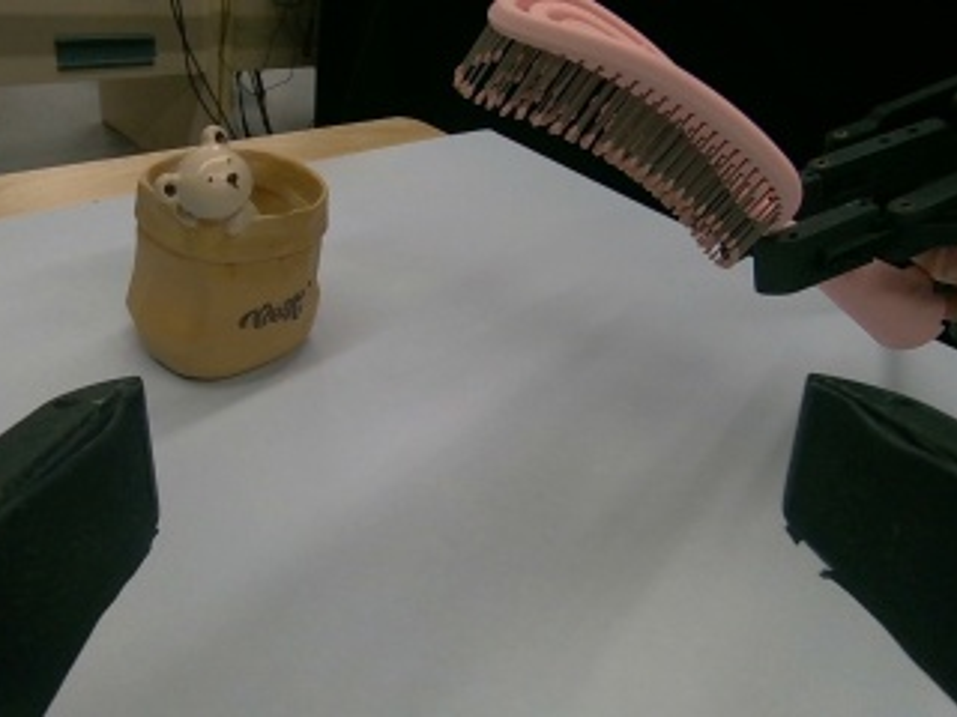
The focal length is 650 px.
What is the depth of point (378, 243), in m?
0.42
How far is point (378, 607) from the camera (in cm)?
21.4
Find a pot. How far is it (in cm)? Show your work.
Location: (225, 270)
Edges: (136, 245), (317, 265)
Size in pixels = √((317 − 136)² + (265 − 245)²) = 182 px
True size ≈ 7.4 cm
Distance from the camera = focal length × true size / size in pixels = 650 × 7.4 / 182 = 26.4 cm
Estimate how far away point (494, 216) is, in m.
0.49
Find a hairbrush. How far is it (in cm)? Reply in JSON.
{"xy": [635, 126], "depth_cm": 19.3}
